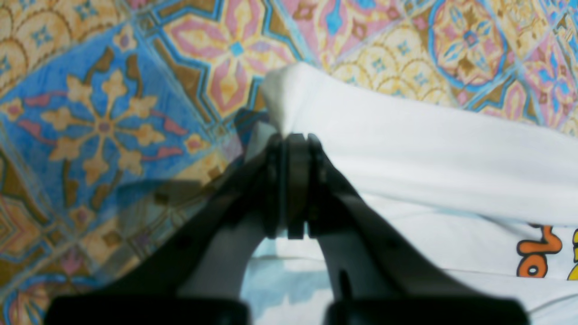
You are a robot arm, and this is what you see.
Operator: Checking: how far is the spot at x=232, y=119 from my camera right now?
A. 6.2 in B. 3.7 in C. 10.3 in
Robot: A
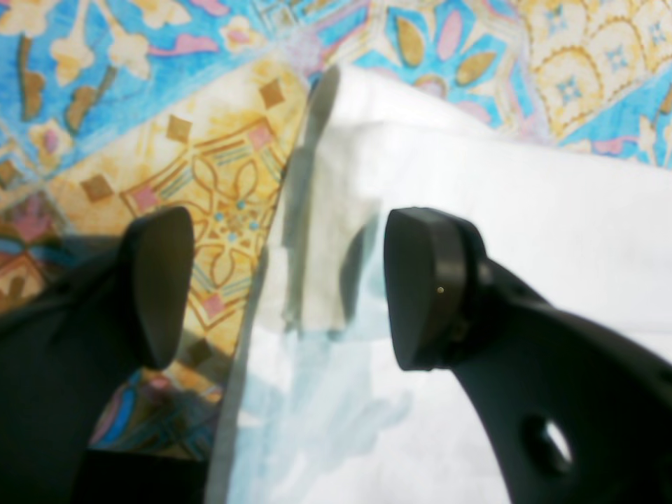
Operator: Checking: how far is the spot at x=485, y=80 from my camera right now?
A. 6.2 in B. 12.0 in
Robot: A
